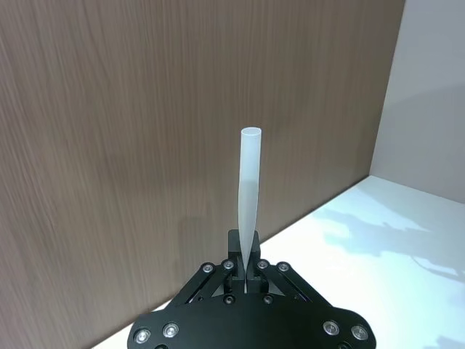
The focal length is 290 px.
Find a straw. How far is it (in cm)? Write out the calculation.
Location: (249, 182)
Edges: (245, 271), (251, 127)
Apparent size = √((251 - 245)² + (271 - 127)²) = 144 px
Actual size ≈ 7.3 cm
Depth = focal length × actual size / apparent size = 290 × 7.3 / 144 = 14.7 cm
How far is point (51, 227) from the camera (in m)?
0.26
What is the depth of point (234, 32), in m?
0.33
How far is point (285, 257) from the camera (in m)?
0.48
